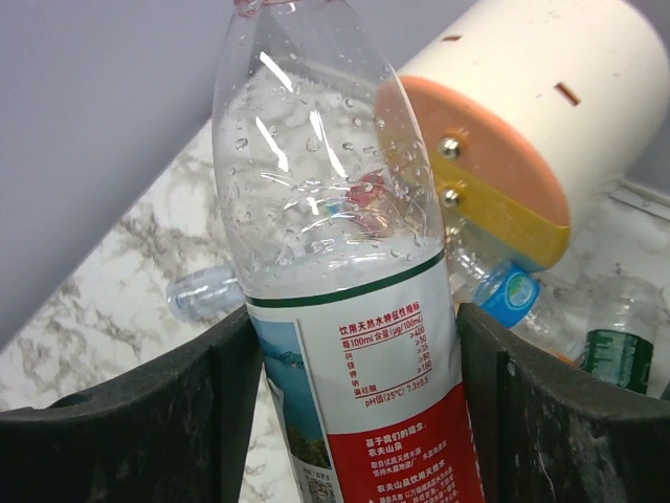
The z-distance from the camera to the surface at (x=299, y=389) is 11.5 cm.
The camera is separated from the surface at (x=385, y=460) by 11.2 cm.
The estimated depth of the surface at (x=215, y=271) from the camera is 59.0 cm.
A straight line from the surface at (x=299, y=389) to the surface at (x=215, y=271) would be 49.6 cm long.
In the real scene, the surface at (x=385, y=460) and the surface at (x=311, y=370) are separated by 2.9 cm, point to point.
Measured from the camera, the surface at (x=582, y=125) is 33.0 cm away.
